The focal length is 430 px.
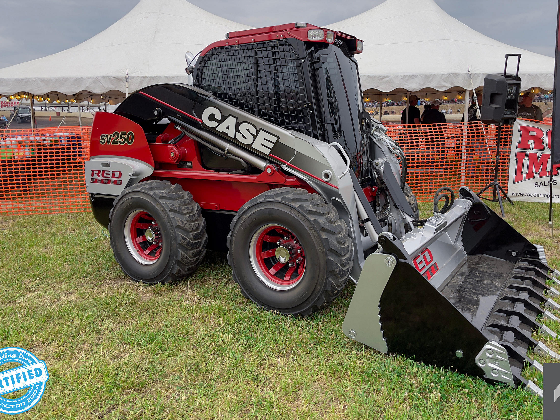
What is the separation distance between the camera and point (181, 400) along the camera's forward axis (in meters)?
2.53

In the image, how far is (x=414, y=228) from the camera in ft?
12.1

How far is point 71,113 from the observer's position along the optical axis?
43133mm

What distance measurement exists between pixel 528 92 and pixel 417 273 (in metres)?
10.7

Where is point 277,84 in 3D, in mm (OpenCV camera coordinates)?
(-22, -1085, 3706)

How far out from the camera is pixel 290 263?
3470 mm

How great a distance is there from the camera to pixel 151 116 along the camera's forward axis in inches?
166

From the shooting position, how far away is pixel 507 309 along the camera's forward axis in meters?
3.05

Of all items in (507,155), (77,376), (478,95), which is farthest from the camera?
(478,95)

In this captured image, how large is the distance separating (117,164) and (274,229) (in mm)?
1911

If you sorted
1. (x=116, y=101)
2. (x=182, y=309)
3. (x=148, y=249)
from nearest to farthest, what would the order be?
(x=182, y=309)
(x=148, y=249)
(x=116, y=101)

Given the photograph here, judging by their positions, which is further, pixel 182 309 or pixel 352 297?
pixel 182 309

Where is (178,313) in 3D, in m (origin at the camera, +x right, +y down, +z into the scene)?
(-0.84, 0.86, 3.56)

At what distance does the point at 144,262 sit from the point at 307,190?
1.80 m

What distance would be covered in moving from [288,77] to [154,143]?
61.8 inches

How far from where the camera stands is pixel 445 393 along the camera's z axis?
252 cm

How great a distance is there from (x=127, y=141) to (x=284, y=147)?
177 centimetres

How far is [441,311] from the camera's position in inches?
102

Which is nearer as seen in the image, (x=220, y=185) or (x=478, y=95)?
(x=220, y=185)

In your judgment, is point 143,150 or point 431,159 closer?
point 143,150

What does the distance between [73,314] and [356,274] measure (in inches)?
92.8

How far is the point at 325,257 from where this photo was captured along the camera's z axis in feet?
10.2

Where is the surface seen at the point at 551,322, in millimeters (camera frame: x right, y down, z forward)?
(2030, 841, 3181)
